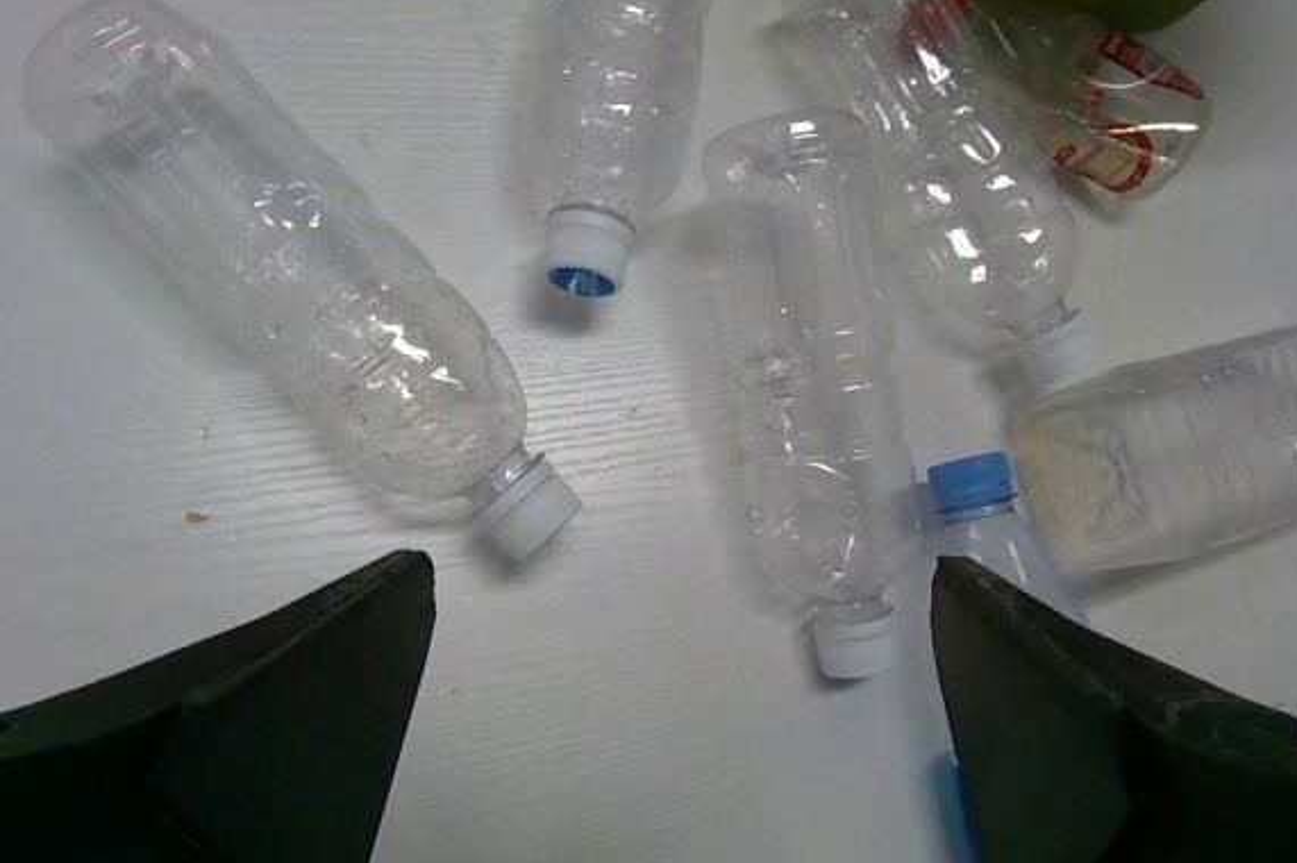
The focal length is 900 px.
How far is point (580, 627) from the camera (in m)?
0.33
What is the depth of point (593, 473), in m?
0.34
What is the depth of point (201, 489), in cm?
29.9
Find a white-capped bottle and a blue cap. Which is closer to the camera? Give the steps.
White-capped bottle: pixel (614, 101), depth ≈ 31.8 cm
Blue cap: pixel (977, 482), depth ≈ 35.2 cm
Depths: 31.8 < 35.2
Closer to the camera: white-capped bottle
